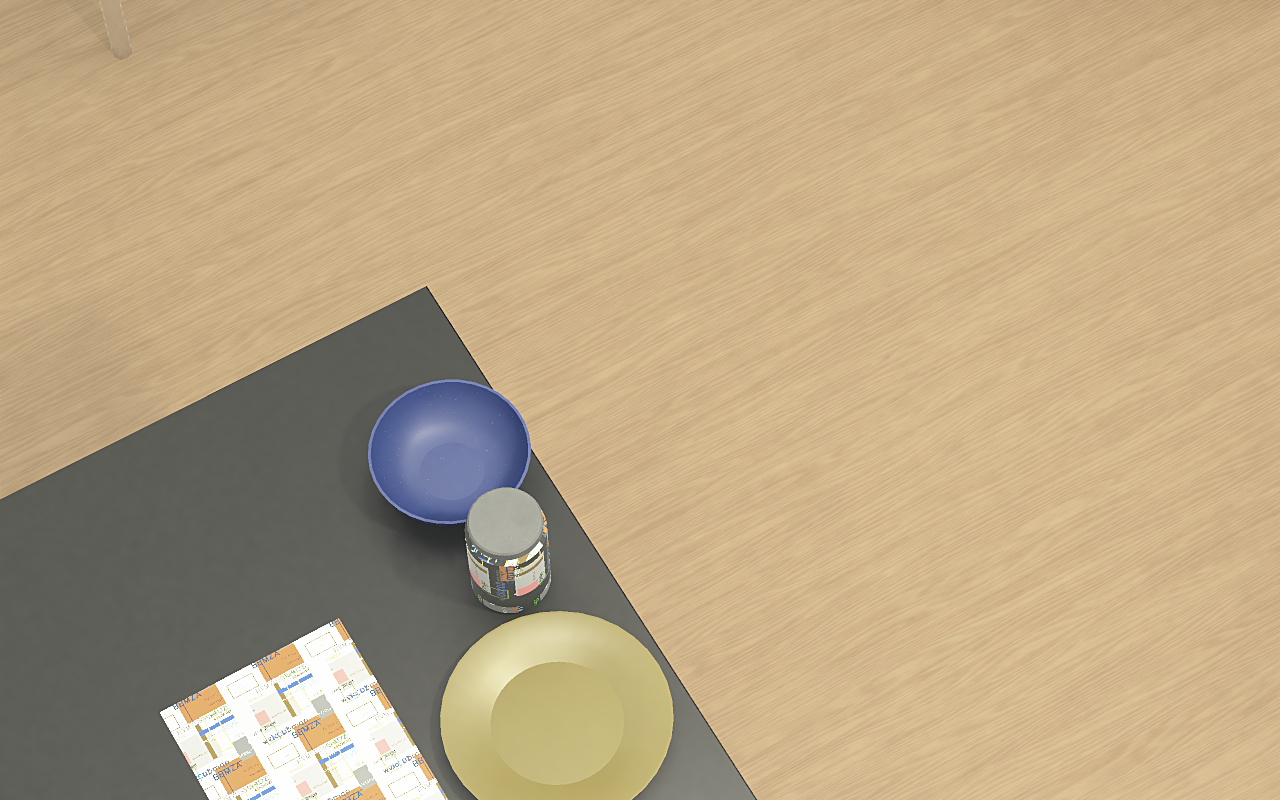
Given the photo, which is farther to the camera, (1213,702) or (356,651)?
(1213,702)

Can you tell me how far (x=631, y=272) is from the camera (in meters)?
4.876

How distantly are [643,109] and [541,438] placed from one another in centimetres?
54.3

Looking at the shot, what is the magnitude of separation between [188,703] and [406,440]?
0.371 meters

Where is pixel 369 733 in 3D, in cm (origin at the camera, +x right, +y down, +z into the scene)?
(-27.9, 34.4, 364.9)

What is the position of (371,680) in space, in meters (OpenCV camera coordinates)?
(-0.279, 0.291, 3.678)

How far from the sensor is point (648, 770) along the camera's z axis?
11.834 feet

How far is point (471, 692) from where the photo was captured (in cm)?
365.7

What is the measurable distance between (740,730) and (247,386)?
39.21 inches

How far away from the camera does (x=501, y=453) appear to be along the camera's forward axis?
12.438ft

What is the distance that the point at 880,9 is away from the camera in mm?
5080

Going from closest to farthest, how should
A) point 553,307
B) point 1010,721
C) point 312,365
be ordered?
point 312,365 → point 1010,721 → point 553,307

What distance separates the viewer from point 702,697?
4.570m

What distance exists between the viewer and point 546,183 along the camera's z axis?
16.229 feet

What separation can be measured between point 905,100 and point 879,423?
52.0 centimetres

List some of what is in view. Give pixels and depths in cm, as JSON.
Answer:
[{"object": "jar", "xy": [508, 550], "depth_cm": 359.4}]

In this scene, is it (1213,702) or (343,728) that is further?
(1213,702)

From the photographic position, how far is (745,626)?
15.148ft
